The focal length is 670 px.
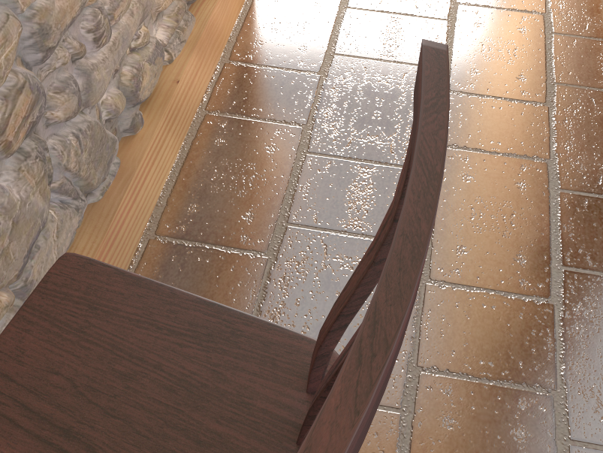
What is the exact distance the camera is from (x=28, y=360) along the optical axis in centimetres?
82

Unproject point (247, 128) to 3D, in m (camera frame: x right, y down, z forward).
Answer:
(-0.18, -0.33, 2.27)

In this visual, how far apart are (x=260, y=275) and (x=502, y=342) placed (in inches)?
27.2

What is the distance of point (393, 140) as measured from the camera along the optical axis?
2.23 meters

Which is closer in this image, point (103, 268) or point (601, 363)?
point (103, 268)

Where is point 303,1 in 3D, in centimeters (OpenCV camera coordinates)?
(1, -92, 270)

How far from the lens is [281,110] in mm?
2318

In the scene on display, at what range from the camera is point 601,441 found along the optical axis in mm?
1601

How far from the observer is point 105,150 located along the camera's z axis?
175cm

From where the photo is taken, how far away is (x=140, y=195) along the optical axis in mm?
1938

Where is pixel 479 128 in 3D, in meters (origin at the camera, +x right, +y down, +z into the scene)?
(0.61, -0.34, 2.26)

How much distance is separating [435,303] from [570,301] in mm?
381

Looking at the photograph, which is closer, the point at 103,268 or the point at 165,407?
the point at 165,407

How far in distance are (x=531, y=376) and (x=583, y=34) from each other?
1512 millimetres

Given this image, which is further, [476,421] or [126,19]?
[126,19]

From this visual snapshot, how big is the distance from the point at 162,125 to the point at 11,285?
0.72 m

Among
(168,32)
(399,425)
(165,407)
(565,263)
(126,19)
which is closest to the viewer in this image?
(165,407)

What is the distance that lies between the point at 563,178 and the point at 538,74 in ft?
1.67

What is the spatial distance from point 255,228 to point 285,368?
4.00ft

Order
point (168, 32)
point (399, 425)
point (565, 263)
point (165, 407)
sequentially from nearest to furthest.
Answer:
point (165, 407) < point (399, 425) < point (565, 263) < point (168, 32)

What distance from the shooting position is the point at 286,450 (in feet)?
2.46

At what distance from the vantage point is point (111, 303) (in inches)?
34.1

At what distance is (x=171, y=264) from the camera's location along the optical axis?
1.93 m
